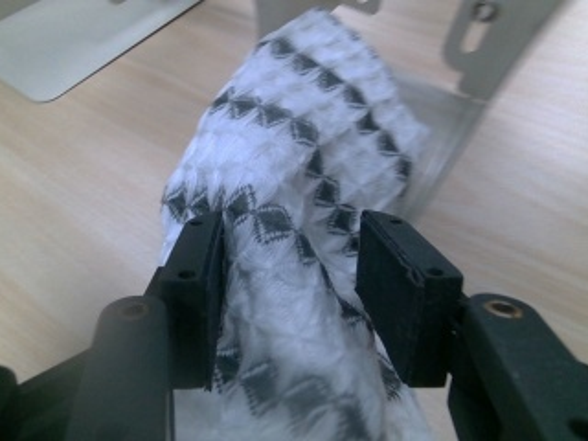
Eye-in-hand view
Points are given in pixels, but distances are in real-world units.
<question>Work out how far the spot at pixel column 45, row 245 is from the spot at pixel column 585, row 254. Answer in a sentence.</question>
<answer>I get 0.209m.</answer>
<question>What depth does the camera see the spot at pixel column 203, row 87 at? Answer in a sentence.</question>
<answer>The spot at pixel column 203, row 87 sits about 0.203m away.</answer>
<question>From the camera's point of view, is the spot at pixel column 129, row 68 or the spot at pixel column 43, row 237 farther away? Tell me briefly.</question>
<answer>The spot at pixel column 129, row 68, I'd say.</answer>
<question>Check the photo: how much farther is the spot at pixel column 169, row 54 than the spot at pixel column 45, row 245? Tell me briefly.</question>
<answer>By about 0.069m.</answer>
